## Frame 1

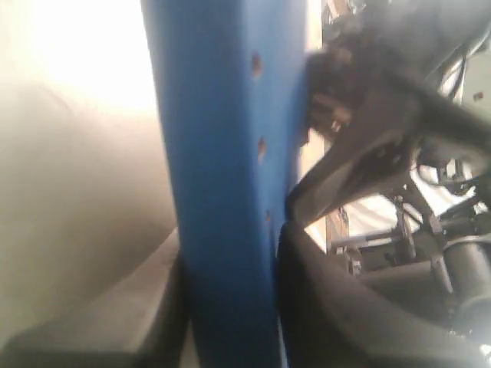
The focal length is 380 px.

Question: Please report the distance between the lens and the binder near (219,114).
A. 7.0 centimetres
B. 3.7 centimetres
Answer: A

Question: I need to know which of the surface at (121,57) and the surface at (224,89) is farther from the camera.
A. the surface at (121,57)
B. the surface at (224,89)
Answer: A

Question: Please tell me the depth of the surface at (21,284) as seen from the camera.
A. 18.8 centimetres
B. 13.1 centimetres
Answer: B

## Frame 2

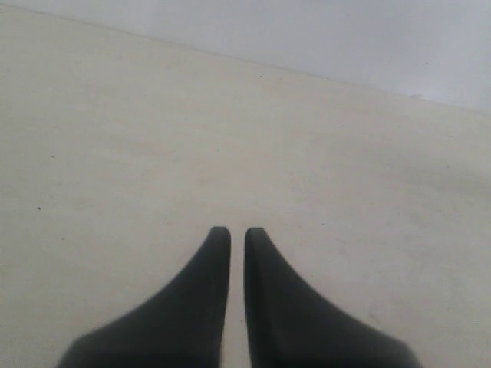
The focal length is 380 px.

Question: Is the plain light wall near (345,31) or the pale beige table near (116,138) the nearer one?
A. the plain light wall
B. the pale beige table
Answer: B

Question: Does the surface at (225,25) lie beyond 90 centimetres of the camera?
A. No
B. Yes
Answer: A

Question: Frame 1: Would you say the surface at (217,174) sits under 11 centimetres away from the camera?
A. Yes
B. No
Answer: A

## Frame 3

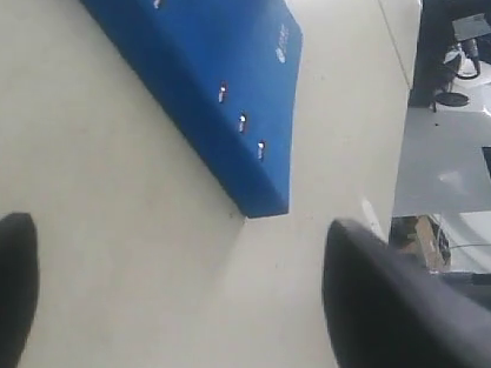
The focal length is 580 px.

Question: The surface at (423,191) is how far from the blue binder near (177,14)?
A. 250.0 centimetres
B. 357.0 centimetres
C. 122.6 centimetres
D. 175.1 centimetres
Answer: C

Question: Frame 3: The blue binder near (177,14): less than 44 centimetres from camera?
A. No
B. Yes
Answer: B

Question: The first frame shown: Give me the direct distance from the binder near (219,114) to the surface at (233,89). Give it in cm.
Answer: 0.5 centimetres.

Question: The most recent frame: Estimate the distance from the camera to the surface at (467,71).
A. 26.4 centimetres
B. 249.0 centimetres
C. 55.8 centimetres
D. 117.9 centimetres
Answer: D

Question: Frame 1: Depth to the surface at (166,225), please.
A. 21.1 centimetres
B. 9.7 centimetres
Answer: A

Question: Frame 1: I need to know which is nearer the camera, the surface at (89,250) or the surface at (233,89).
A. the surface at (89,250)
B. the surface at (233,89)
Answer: B

